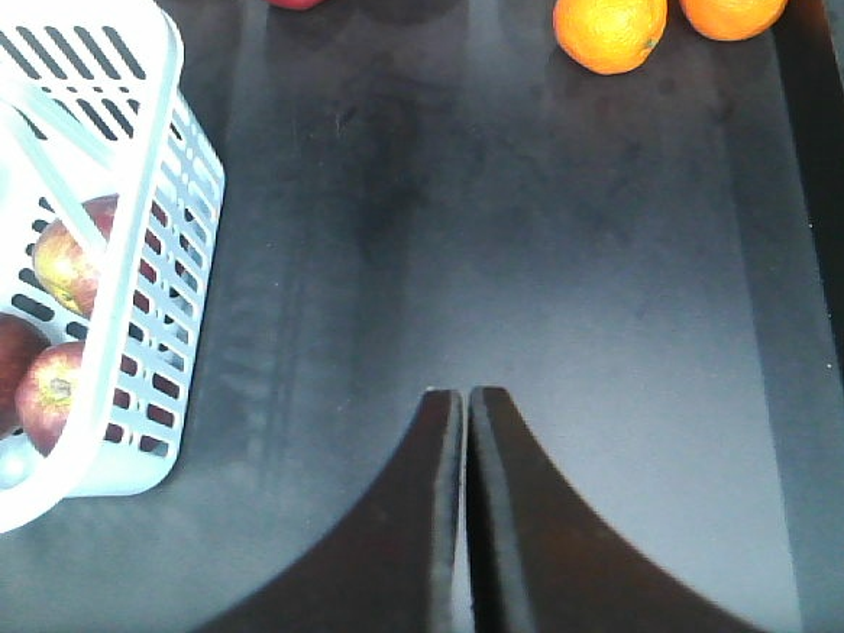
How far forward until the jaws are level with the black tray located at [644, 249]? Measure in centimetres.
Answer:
Something like 32.9 cm.
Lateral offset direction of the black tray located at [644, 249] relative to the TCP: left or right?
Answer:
Right, as far as I can tell.
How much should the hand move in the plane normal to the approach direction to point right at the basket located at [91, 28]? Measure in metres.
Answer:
The gripper should go 0.189 m left and 0.048 m up.
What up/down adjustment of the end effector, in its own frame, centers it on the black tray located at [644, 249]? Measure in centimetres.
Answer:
Shift 8.6 cm down.
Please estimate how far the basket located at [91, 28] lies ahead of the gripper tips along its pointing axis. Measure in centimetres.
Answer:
I'd say 29.9 cm.
